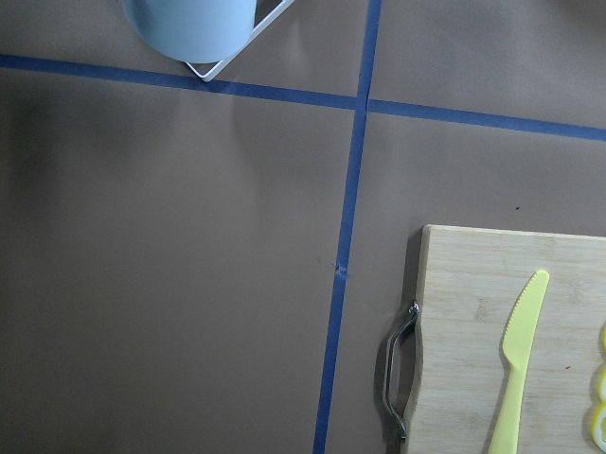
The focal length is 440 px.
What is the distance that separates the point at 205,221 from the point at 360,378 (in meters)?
0.175

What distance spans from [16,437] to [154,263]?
175 mm

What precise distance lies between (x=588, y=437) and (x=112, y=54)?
476 mm

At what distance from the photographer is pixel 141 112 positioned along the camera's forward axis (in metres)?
0.332

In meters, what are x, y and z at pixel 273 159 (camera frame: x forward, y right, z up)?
(0.339, -0.023, 0.054)

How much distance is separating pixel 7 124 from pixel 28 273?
113 mm

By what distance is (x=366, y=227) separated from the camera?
34.6 cm

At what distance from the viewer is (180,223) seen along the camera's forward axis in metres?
0.339

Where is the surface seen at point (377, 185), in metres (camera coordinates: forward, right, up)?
(0.344, 0.058, 0.034)

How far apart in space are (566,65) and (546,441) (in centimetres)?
29.7

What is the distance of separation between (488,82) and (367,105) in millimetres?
96

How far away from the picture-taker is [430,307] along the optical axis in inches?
13.30

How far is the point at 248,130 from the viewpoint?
0.337m

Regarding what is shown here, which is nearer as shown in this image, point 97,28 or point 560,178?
point 97,28

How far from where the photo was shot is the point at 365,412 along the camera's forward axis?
356 mm

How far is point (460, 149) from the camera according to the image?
1.132ft

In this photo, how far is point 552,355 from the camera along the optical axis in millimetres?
343

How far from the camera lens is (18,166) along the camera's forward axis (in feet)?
1.082

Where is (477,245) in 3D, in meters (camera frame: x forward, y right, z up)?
(0.336, 0.133, -0.012)
